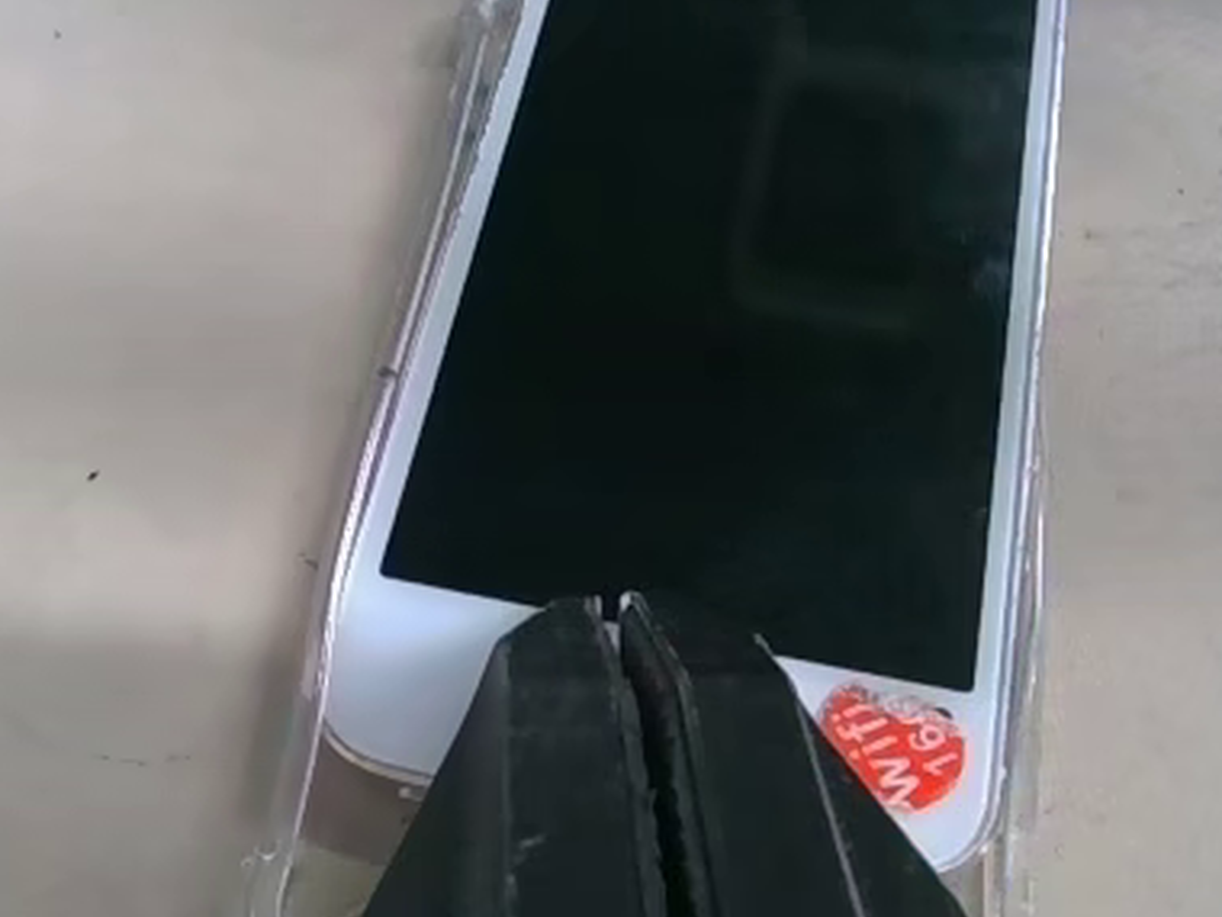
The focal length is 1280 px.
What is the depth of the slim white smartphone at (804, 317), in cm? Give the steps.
Real span ≈ 5.6 cm
Edge pixels: (434, 259), (1038, 355)
Span in pixels = √((1038 − 434)² + (355 − 259)²) = 612 px
Depth = focal length × real span / span in pixels = 1280 × 5.6 / 612 = 11.7 cm
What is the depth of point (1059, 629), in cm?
11.1
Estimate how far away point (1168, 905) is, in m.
0.10
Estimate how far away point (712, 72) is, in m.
0.13
